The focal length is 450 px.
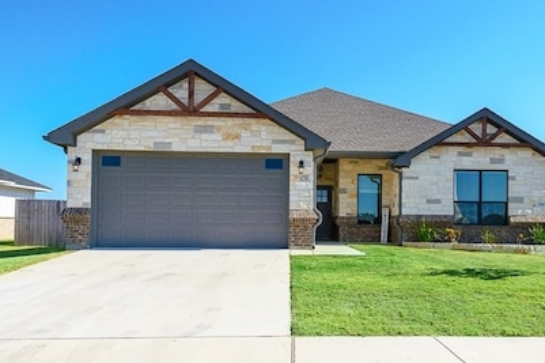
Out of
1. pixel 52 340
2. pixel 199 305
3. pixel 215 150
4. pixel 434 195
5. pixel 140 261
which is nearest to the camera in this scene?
pixel 52 340

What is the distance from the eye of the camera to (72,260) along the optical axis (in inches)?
426

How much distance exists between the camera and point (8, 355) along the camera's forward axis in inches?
175

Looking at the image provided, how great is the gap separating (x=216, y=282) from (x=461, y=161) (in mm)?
10969

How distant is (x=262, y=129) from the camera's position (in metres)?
13.2

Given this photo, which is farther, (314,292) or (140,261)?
(140,261)

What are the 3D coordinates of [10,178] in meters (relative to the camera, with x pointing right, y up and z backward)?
(-13.39, 0.06, -24.74)

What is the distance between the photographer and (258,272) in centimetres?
905

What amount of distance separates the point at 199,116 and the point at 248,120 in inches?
54.6

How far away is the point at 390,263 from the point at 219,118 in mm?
6484

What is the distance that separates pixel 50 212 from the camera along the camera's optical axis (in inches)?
687

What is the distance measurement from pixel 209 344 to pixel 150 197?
30.0 ft

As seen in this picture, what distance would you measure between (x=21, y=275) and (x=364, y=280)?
21.3 feet

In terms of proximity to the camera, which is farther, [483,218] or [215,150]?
[483,218]

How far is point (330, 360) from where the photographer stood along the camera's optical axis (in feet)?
13.2

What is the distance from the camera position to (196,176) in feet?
43.5

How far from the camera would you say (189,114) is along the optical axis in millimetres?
13303

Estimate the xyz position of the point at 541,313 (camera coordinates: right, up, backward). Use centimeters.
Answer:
(363, -177, -567)

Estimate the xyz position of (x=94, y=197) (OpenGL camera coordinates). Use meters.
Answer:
(-4.94, -0.49, -13.22)

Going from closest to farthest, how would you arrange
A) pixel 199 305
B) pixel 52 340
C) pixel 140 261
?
1. pixel 52 340
2. pixel 199 305
3. pixel 140 261

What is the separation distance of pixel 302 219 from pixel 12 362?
920 cm

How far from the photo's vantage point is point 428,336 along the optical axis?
15.7ft
